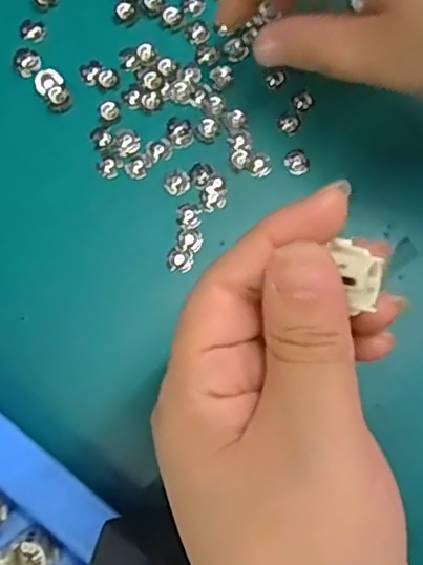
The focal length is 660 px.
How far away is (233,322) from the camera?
175mm

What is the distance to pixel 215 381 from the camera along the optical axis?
0.554 feet

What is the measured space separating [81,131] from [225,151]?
0.198ft

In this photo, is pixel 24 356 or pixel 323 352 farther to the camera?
pixel 24 356

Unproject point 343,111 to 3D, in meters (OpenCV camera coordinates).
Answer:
(0.056, -0.073, 0.281)

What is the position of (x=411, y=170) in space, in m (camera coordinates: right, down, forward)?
(0.088, -0.049, 0.289)

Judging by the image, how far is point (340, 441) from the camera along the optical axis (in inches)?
6.13

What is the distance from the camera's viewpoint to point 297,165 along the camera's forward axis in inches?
10.88

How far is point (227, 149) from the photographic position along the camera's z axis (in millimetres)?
274

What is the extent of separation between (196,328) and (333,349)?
3.6 cm

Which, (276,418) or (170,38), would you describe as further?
(170,38)

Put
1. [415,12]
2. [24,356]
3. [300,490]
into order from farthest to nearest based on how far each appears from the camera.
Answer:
1. [24,356]
2. [415,12]
3. [300,490]

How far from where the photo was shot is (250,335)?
17.6 cm

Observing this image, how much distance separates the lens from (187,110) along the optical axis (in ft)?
0.908

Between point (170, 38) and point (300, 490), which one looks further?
point (170, 38)

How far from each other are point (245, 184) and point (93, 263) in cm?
7.0

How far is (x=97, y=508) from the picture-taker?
0.213 meters

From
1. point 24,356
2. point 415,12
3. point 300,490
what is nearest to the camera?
point 300,490

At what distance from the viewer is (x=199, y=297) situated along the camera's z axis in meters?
0.176

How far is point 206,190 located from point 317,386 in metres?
0.131

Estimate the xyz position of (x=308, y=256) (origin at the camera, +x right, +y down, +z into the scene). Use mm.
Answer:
(24, -6, 164)

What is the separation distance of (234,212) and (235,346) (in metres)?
0.109
